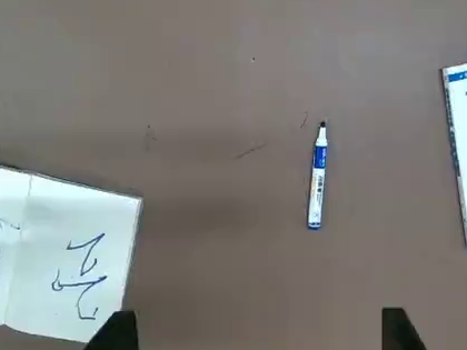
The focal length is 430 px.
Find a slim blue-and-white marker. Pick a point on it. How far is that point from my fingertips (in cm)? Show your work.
Where the fingertips would meet: at (263, 312), depth ≈ 15.6 cm
Slim blue-and-white marker: at (321, 142), depth ≈ 53.0 cm
Forward = object depth − fingertip depth = 53.0 − 15.6 = 37.4 cm
Right of the fingertips ≈ 5.1 cm
Down from the fingertips ≈ -7.8 cm
Distance = √(forward² + right² + down²) = √(37.4² + 5.1² + (-7.8)²) = 38.5 cm
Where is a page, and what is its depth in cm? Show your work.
Pixel: (71, 268)
Opposite edges: (20, 251), (127, 271)
Apparent size = √((127 − 20)² + (271 − 251)²) = 109 px
True size ≈ 13.9 cm
Distance = focal length × true size ÷ apparent size = 430 × 13.9 ÷ 109 = 54.8 cm
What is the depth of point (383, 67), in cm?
52.6
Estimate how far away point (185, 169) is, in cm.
54.5
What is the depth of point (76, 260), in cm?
55.7
